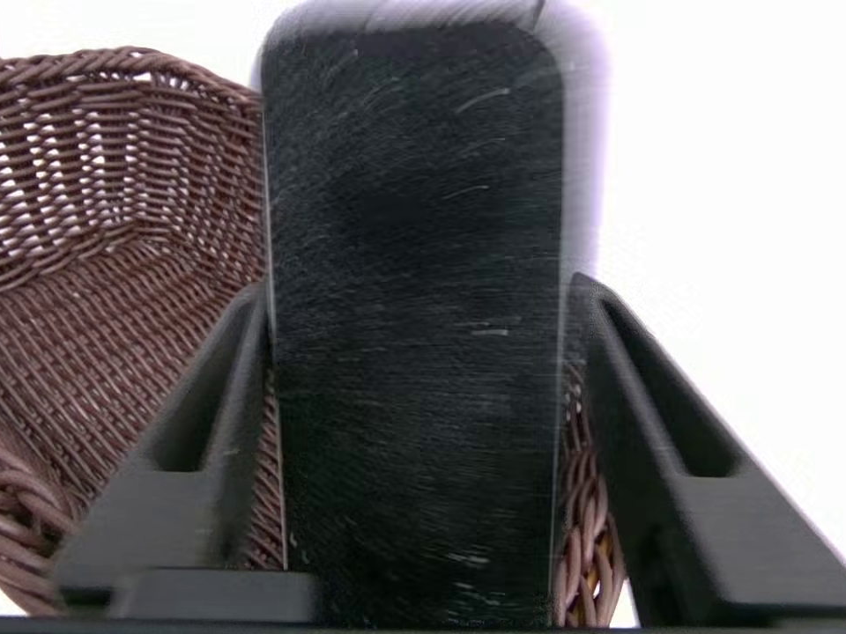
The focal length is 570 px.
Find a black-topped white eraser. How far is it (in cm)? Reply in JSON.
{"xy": [418, 291], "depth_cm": 9.0}
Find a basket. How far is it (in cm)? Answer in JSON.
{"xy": [19, 265], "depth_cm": 27.1}
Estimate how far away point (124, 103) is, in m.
0.283
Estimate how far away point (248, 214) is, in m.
0.295
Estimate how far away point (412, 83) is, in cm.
8.3
